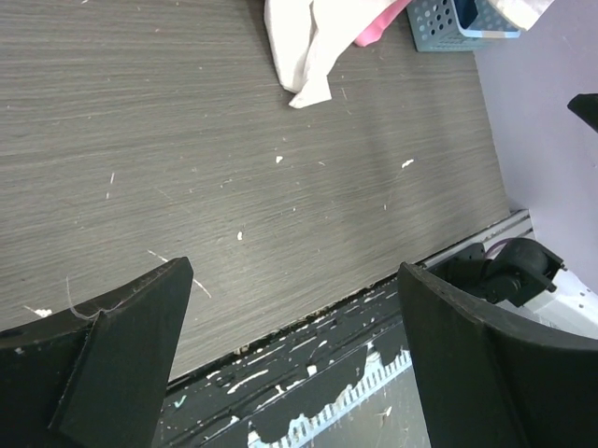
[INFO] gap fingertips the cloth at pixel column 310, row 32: 379mm.
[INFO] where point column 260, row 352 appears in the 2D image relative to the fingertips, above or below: Below.
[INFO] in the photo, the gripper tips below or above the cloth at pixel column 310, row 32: Below.
